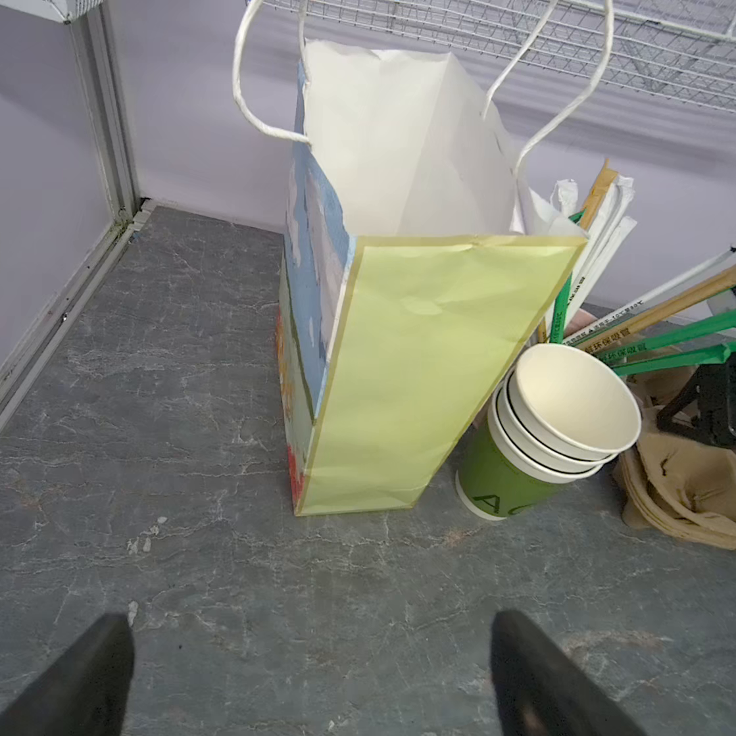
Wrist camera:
To be in line with the yellow-green paper bag seen at (415,356), the fingertips should slide 6.4 centimeters to the right.
In the pointing direction, the distance still to close between the jaws and the yellow-green paper bag seen at (415,356) is 16.0 centimeters.
